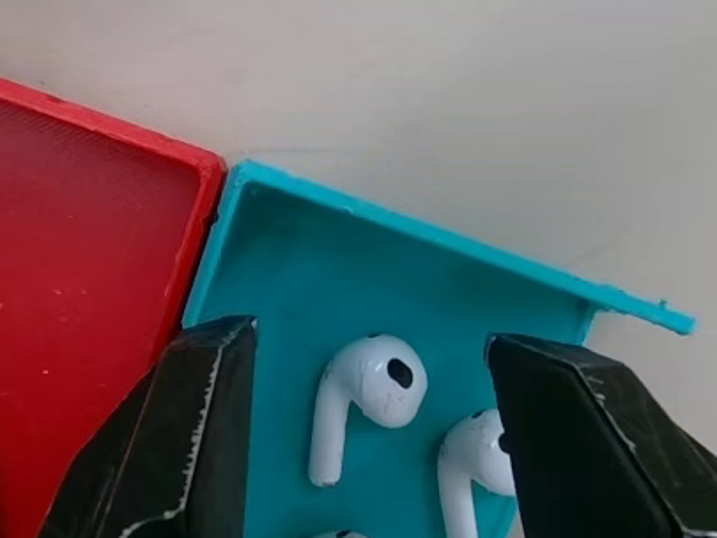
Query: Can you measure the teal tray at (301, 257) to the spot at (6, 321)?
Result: 5.1 centimetres
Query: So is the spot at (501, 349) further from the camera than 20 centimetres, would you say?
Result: nope
